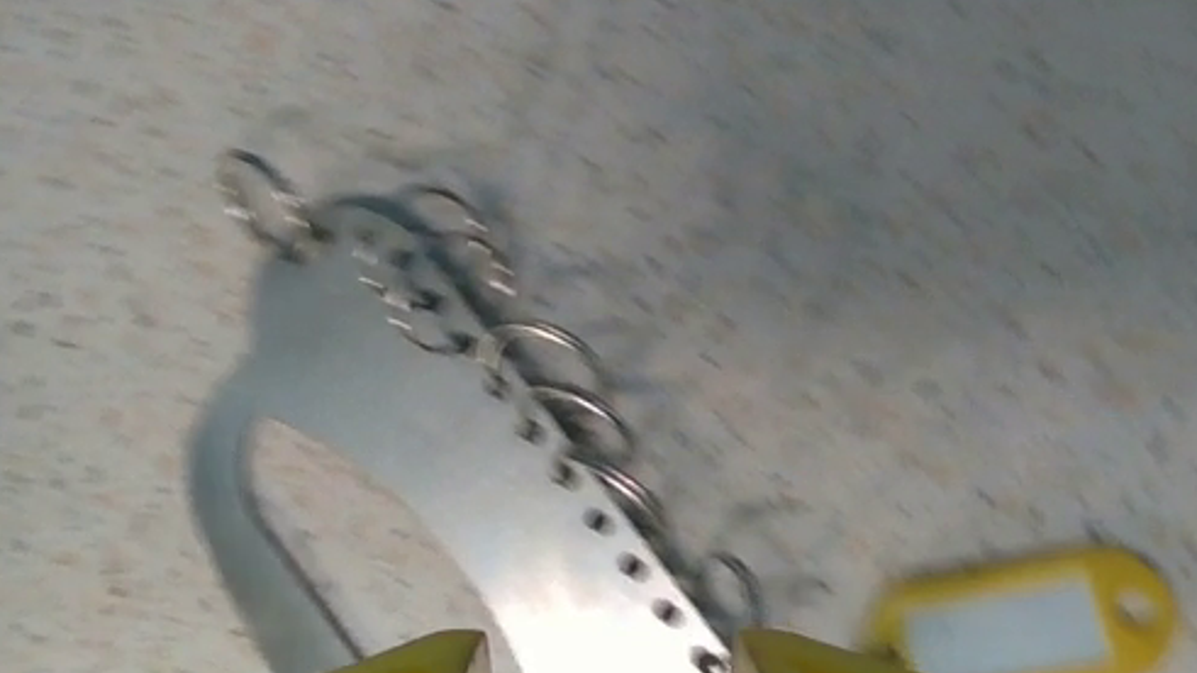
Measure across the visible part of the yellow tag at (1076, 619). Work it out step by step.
True span ≈ 4.5 cm
Opposite edges: (893, 652), (1176, 602)
Span in pixels = √((1176 − 893)² + (652 − 602)²) = 287 px
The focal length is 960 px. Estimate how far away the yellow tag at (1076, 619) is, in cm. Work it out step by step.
Distance = focal length × true span / span in pixels = 960 × 4.5 / 287 = 15.1 cm
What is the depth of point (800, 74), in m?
0.16
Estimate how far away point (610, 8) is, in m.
0.17
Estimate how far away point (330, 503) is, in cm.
19.0
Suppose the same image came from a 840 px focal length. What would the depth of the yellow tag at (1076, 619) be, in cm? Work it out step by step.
Distance = focal length × true span / span in pixels = 840 × 4.5 / 287 = 13.2 cm
